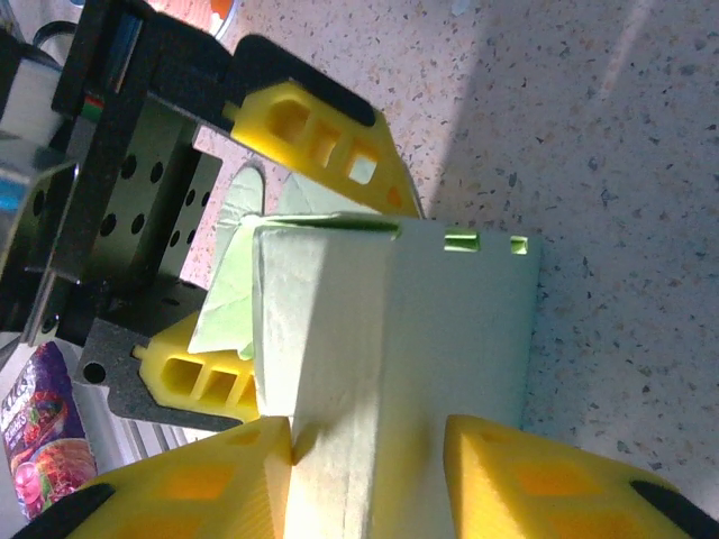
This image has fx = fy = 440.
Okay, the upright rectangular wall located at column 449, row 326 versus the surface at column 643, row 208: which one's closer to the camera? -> upright rectangular wall located at column 449, row 326
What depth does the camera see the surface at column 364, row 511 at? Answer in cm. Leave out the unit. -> 8.0
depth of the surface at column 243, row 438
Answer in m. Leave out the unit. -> 0.080
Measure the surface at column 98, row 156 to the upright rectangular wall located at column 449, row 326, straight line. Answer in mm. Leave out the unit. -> 94
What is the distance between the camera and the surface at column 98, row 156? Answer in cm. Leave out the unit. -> 10.7
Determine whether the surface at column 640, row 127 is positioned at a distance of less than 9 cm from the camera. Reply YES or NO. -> NO
